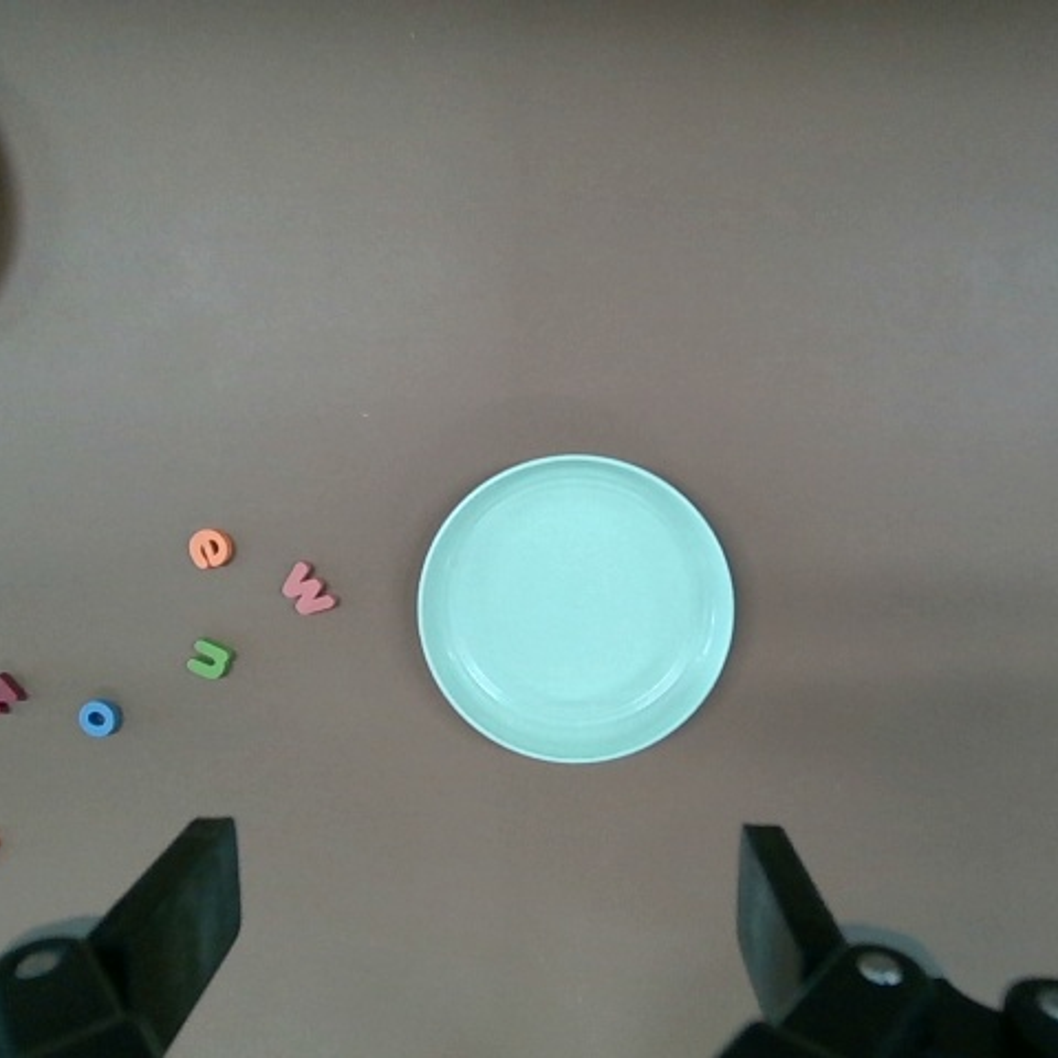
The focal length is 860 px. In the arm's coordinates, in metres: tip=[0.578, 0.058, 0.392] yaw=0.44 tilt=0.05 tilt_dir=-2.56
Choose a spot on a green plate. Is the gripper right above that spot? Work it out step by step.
Green plate: at (574, 611)
Spot straight below the gripper: (558, 551)
Offset right in the image ≈ 0.010 m
Offset up in the image ≈ -0.040 m
Image right, in the arm's axes = (cos(yaw), sin(yaw)) = (cos(0.44), sin(0.44)) = (0.905, 0.426)
Image up, in the arm's axes = (-sin(yaw), cos(yaw)) = (-0.426, 0.905)
Move = offset right × image right + offset up × image up = 0.010 × (0.905, 0.426) + (-0.040) × (-0.426, 0.905) = (0.026, -0.032) m
Goal = tip + move = (0.578, 0.058) + (0.026, -0.032) = (0.604, 0.026) m
Distance to move = √(0.026² + (-0.032)²) = 0.041 m
Lined up (within 0.02 m)? 0.041 ≥ 0.02, so no
